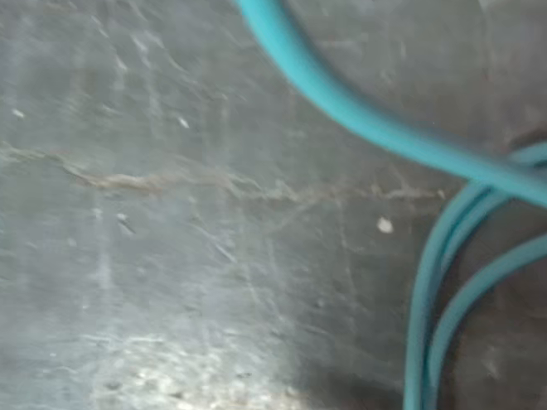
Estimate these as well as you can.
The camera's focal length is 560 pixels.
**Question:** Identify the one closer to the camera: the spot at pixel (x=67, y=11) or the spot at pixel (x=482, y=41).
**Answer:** spot at pixel (x=482, y=41)

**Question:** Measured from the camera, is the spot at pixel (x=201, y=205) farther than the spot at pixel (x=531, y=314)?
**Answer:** yes

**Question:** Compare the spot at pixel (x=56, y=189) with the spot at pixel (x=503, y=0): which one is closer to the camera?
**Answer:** spot at pixel (x=503, y=0)

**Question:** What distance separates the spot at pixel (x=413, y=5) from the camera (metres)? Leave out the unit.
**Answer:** 0.120

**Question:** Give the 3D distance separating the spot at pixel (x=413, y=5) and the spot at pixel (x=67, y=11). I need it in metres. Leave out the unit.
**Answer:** 0.086

